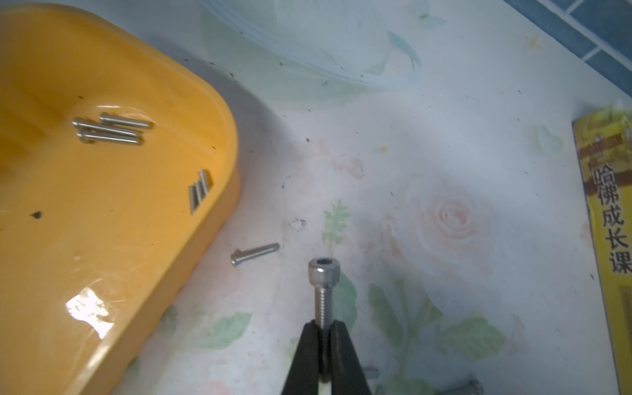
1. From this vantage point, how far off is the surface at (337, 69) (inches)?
It's roughly 9.2 inches from the lens.
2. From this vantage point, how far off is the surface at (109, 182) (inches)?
It's roughly 6.7 inches from the lens.
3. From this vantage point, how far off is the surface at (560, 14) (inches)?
It's roughly 12.0 inches from the lens.
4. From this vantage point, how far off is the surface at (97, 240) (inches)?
It's roughly 6.3 inches from the lens.
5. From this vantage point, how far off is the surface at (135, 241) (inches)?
It's roughly 6.4 inches from the lens.
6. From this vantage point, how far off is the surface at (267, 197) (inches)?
It's roughly 7.4 inches from the lens.
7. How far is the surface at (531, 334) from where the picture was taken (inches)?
Maybe 7.5 inches.
